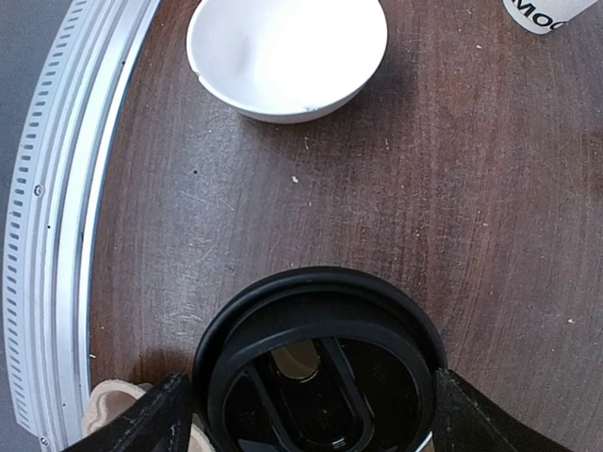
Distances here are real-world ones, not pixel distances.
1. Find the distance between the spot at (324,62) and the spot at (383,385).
Around 20.1 centimetres.
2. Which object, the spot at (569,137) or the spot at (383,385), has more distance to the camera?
The farther one is the spot at (569,137).
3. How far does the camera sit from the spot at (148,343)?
Approximately 21.7 centimetres.
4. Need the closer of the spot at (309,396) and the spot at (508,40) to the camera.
It's the spot at (309,396).
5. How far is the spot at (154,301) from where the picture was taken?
21.8 centimetres.
